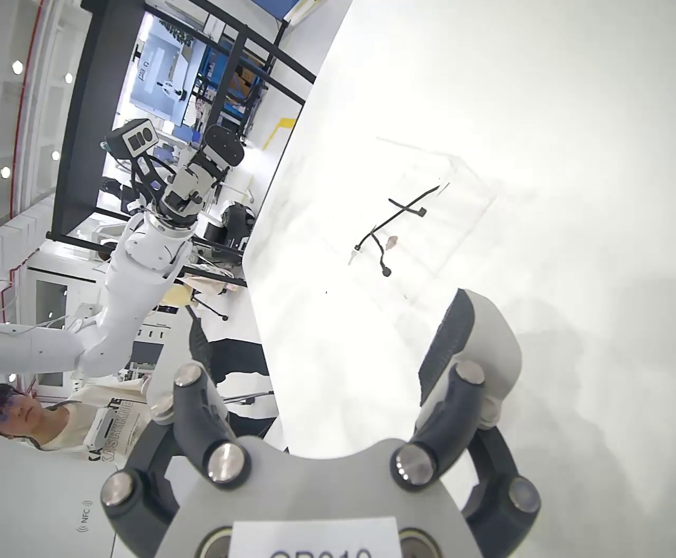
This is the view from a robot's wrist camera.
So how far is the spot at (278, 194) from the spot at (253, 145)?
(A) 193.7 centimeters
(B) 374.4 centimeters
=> B
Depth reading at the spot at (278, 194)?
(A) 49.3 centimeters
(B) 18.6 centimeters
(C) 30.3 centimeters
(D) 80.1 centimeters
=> A
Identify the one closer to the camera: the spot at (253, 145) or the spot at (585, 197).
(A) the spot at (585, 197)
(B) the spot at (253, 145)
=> A
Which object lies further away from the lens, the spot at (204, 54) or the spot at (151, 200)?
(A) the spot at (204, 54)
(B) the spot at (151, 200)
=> A
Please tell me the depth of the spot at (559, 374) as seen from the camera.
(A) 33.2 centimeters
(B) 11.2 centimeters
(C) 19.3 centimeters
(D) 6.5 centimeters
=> B
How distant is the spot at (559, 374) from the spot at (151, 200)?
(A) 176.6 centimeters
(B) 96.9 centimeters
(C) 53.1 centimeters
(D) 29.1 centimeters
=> C
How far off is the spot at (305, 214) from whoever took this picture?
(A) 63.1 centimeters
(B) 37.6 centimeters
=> B
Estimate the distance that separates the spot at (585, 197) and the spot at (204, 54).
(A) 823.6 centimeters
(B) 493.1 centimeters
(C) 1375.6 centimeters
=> B
